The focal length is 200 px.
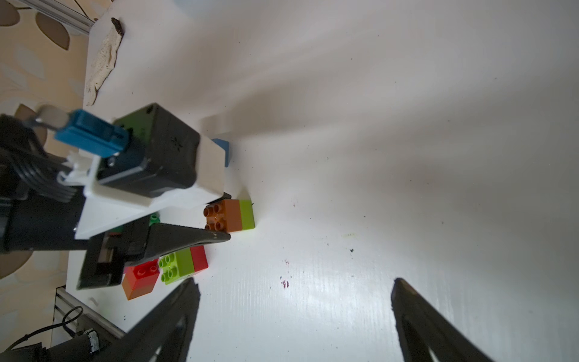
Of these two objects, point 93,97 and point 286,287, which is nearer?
point 286,287

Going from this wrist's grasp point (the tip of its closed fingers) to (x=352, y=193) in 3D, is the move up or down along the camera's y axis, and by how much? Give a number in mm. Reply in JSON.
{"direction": "up", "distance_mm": 38}

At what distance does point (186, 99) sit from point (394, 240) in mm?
326

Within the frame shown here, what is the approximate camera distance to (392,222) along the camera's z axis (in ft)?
0.53

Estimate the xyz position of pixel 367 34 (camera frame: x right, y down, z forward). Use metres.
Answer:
(0.067, -0.120, 0.182)

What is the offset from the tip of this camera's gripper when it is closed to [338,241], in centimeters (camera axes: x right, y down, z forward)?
(4.0, 0.2, 8.5)

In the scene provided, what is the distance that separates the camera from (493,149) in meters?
0.14

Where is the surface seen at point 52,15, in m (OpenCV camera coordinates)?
(-0.712, -0.446, 0.598)

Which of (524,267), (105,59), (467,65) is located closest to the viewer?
(524,267)

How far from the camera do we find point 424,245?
0.491 feet

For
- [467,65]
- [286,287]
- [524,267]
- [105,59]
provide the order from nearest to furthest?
1. [524,267]
2. [467,65]
3. [286,287]
4. [105,59]

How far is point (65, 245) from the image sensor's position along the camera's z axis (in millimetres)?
142

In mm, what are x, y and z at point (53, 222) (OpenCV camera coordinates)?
(-160, 28, 136)

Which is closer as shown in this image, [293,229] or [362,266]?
[362,266]

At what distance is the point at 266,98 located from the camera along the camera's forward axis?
23.3 centimetres

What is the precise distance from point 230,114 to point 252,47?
80mm

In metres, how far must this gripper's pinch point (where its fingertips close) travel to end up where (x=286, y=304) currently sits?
0.12

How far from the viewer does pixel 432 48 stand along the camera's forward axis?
6.17 inches

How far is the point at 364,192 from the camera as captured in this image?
0.17m

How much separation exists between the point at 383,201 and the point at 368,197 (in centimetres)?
1.2

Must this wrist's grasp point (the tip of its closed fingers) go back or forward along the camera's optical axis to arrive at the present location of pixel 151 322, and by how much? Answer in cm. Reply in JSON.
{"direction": "back", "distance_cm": 2.6}

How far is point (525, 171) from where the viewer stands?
4.99 inches

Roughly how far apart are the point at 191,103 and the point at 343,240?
27.9 cm

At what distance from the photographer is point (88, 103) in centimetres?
54.2

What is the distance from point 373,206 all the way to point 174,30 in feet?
1.34

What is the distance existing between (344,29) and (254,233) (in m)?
0.21
